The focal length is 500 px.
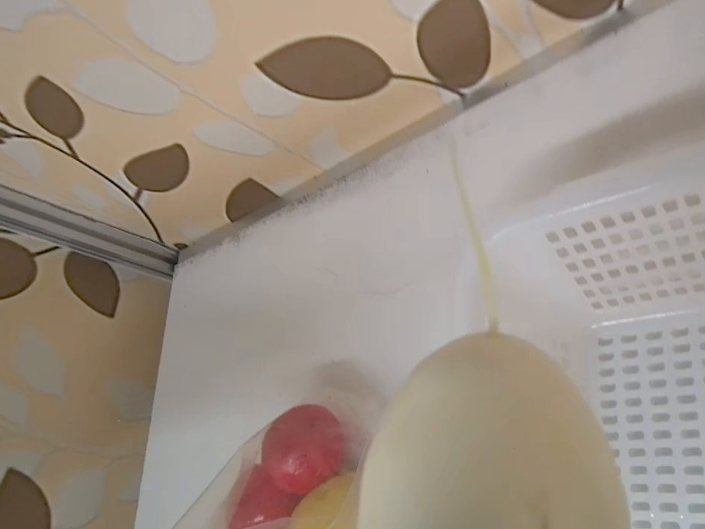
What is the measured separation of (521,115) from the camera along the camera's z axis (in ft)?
1.356

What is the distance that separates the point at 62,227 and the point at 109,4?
0.356 meters

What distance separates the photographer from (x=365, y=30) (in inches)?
17.91

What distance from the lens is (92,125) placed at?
1.983 feet

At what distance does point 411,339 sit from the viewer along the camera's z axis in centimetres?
42.5

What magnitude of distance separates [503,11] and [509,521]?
43.8 centimetres

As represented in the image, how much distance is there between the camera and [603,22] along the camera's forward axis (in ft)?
1.298

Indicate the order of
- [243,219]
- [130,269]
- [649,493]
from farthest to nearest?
1. [130,269]
2. [243,219]
3. [649,493]

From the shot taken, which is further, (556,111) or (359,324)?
(359,324)

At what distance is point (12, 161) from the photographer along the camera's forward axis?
2.201ft

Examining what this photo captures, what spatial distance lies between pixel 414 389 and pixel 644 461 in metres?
0.254

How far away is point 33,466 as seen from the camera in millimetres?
674

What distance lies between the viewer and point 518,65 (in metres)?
0.453

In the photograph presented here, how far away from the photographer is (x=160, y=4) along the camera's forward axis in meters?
0.464

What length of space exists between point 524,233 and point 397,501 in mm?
213

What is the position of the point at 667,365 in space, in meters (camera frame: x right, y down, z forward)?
(0.187, 0.056, 0.261)

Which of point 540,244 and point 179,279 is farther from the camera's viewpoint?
point 179,279

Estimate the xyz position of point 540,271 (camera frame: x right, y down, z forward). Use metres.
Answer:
(0.110, 0.003, 0.276)

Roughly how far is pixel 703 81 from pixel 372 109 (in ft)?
1.025

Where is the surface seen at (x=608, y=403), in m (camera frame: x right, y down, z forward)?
(0.160, 0.082, 0.282)

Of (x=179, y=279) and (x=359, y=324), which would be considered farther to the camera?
(x=179, y=279)

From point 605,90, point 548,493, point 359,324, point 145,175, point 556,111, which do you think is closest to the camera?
point 548,493

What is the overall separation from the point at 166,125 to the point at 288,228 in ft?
0.477
